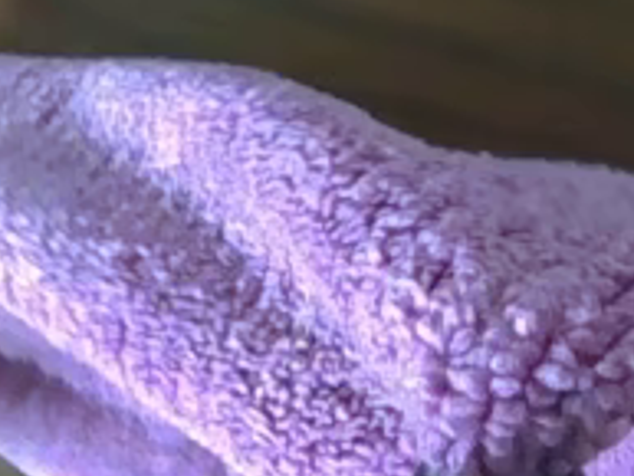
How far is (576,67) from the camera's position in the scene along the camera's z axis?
17.4 centimetres

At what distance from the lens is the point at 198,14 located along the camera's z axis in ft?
0.880

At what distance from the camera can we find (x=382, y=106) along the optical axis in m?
0.214

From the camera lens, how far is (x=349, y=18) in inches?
8.72
